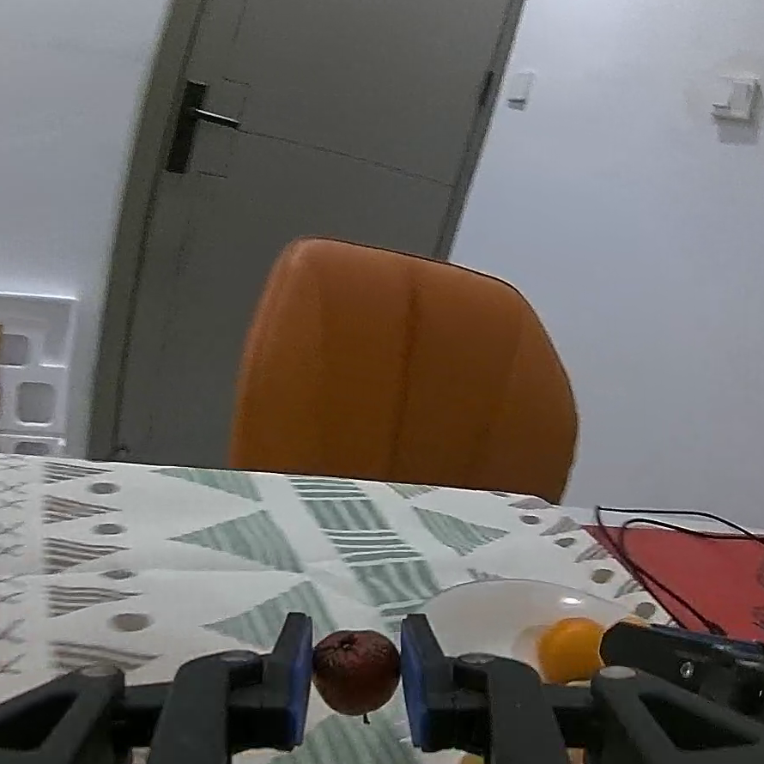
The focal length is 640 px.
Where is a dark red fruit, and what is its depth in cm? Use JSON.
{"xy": [357, 670], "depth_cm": 13.1}
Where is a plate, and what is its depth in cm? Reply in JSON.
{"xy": [496, 605], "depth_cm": 34.5}
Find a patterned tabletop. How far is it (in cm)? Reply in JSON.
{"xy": [22, 556], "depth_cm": 31.5}
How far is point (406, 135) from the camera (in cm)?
150.7
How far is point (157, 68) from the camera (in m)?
1.223
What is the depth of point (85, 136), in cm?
124.9
